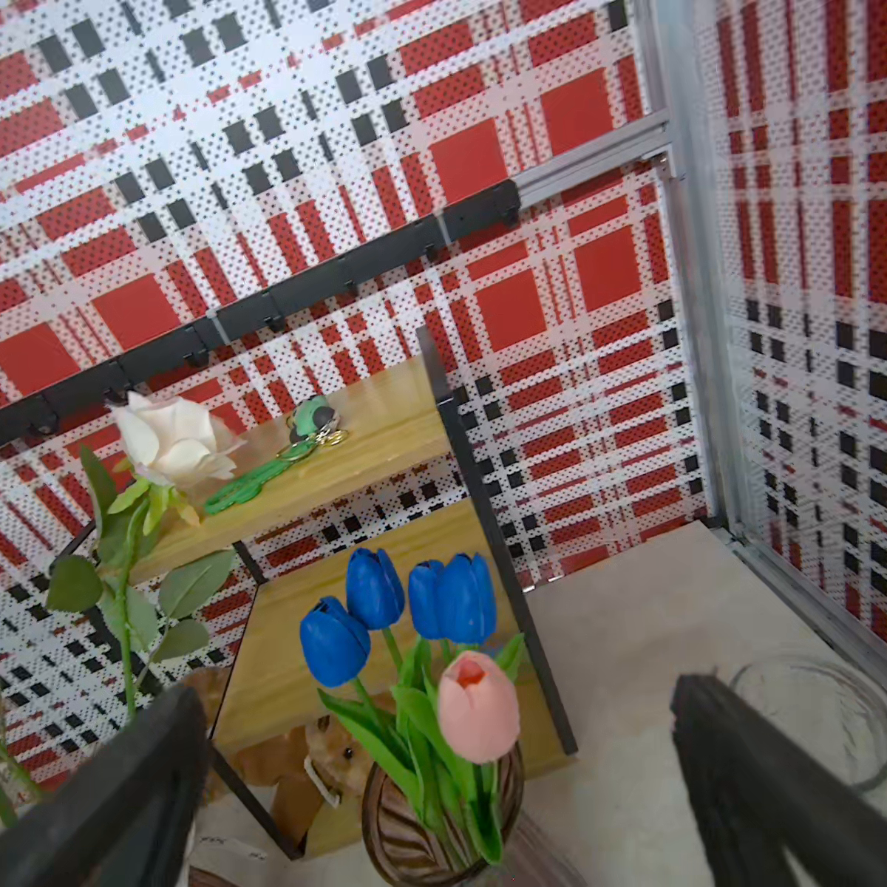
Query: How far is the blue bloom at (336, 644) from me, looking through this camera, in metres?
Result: 0.269m
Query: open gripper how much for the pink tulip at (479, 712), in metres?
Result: 0.032m
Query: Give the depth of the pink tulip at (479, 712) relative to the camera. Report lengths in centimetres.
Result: 19.7cm
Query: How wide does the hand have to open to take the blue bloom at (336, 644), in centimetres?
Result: 4.1cm
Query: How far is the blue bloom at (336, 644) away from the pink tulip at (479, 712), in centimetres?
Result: 10.2cm
